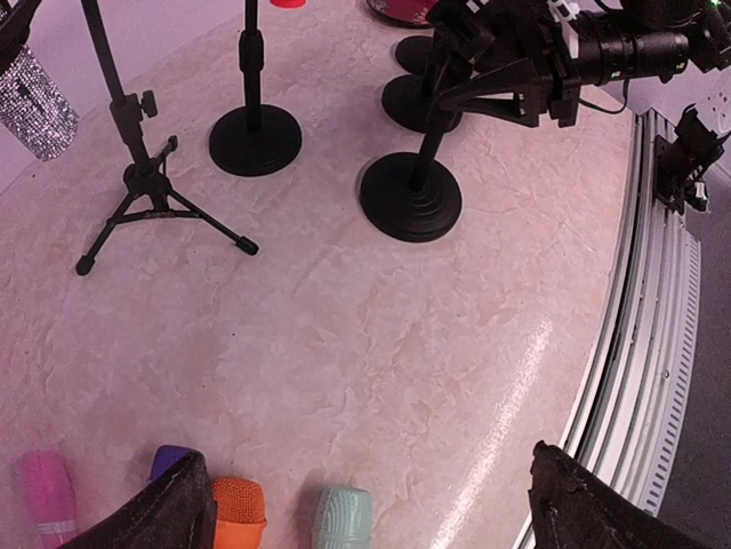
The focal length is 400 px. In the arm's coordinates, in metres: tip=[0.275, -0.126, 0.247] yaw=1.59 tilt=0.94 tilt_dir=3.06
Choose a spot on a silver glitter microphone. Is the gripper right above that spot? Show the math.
Silver glitter microphone: at (37, 113)
Where the gripper would land: (332, 470)
Error right in the picture ≈ -0.179 m
Error up in the picture ≈ 0.154 m
Picture right, in the arm's axes = (cos(yaw), sin(yaw)) = (cos(1.59), sin(1.59)) = (-0.019, 1.000)
Picture up, in the arm's axes = (-sin(yaw), cos(yaw)) = (-1.000, -0.019)
Move = error right * picture right + error up * picture up = -0.179 * (-0.019, 1.000) + 0.154 * (-1.000, -0.019) = (-0.151, -0.182) m
New position = tip + move = (0.275, -0.126) + (-0.151, -0.182) = (0.124, -0.308) m
Length of the move = sqrt((-0.151)^2 + (-0.182)^2) = 0.236 m
Lined up (within 0.02 m)? 0.236 >= 0.02, so no
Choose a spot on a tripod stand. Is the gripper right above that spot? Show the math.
Tripod stand: at (145, 176)
Where the gripper would land: (332, 470)
Error right in the picture ≈ -0.177 m
Error up in the picture ≈ 0.227 m
Picture right, in the arm's axes = (cos(yaw), sin(yaw)) = (cos(1.59), sin(1.59)) = (-0.019, 1.000)
Picture up, in the arm's axes = (-sin(yaw), cos(yaw)) = (-1.000, -0.019)
Move = error right * picture right + error up * picture up = -0.177 * (-0.019, 1.000) + 0.227 * (-1.000, -0.019) = (-0.224, -0.181) m
New position = tip + move = (0.275, -0.126) + (-0.224, -0.181) = (0.051, -0.307) m
Length of the move = sqrt((-0.224)^2 + (-0.181)^2) = 0.288 m
Lined up (within 0.02 m)? 0.288 >= 0.02, so no
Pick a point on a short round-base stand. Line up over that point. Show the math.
Short round-base stand: at (409, 193)
Where the gripper would land: (332, 470)
Error right in the picture ≈ 0.075 m
Error up in the picture ≈ 0.268 m
Picture right, in the arm's axes = (cos(yaw), sin(yaw)) = (cos(1.59), sin(1.59)) = (-0.019, 1.000)
Picture up, in the arm's axes = (-sin(yaw), cos(yaw)) = (-1.000, -0.019)
Move = error right * picture right + error up * picture up = 0.075 * (-0.019, 1.000) + 0.268 * (-1.000, -0.019) = (-0.269, 0.070) m
New position = tip + move = (0.275, -0.126) + (-0.269, 0.070) = (0.006, -0.056) m
Length of the move = sqrt((-0.269)^2 + 0.070^2) = 0.278 m
Already lined up (within 0.02 m)? 0.278 >= 0.02, so no
